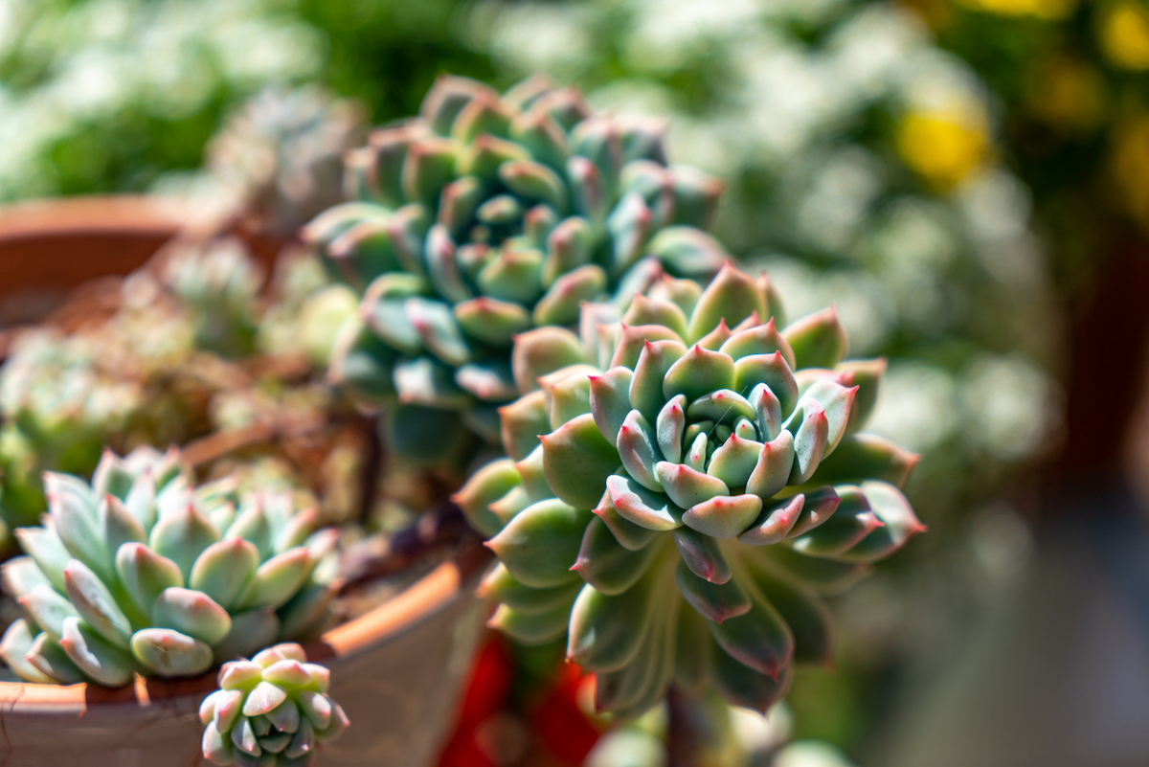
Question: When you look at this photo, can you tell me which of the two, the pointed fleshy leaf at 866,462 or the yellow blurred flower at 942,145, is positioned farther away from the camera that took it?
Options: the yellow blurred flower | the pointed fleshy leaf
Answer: the yellow blurred flower

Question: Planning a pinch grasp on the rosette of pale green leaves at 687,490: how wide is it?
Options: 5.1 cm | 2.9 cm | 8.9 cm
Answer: 8.9 cm

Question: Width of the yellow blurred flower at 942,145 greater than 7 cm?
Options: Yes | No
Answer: No

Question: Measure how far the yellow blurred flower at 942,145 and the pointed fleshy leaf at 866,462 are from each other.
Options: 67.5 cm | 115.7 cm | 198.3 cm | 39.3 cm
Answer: 39.3 cm

